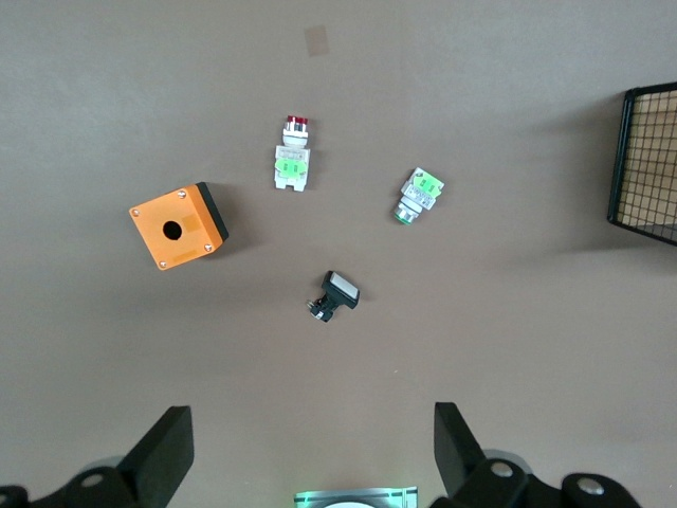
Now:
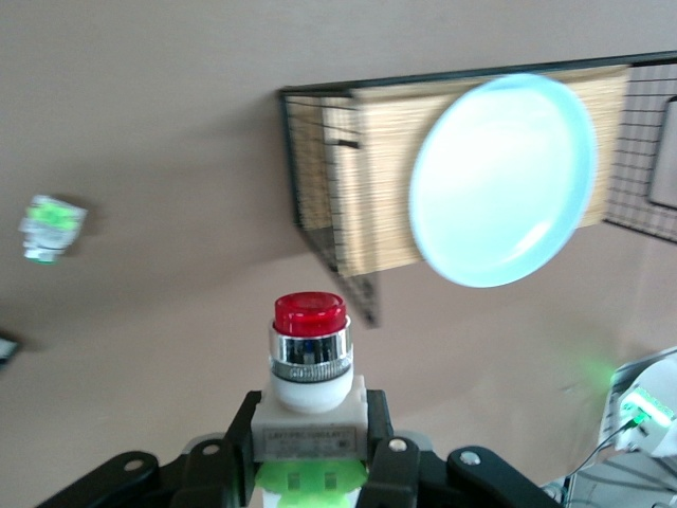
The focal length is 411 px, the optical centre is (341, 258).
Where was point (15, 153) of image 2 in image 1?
[406, 133]
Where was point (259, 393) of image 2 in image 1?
on the gripper
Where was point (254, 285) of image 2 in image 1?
[555, 273]
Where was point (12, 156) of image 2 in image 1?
[404, 135]
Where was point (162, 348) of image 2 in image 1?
[461, 318]
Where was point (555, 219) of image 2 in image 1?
out of view
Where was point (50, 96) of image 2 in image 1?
[444, 89]
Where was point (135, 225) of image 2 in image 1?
[474, 203]
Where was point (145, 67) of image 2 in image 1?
[521, 68]
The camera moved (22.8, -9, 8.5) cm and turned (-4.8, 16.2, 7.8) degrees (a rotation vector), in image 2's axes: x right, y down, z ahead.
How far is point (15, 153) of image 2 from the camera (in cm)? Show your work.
Same point in image 1: (406, 133)
Lens distortion: small
Corrected for the turn = (406, 133) rotated by (4.8, -16.2, -7.8) degrees = (269, 94)
Disparity in x = 269 - 15 = 254 px
Pixels from centre = 269 - 341 = -72 px
Depth = (focal length * move right - pixels from centre * move ahead) / disparity = (411 * 22.8 - (-72) * 8.5) / 254 = (9370.8 - (-612)) / 254 = 9982.8 / 254 = 39.3 cm
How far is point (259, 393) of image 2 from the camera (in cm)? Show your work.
Same point in image 1: it moves with the camera, so can't triangulate
Depth ≈ 16.0 cm
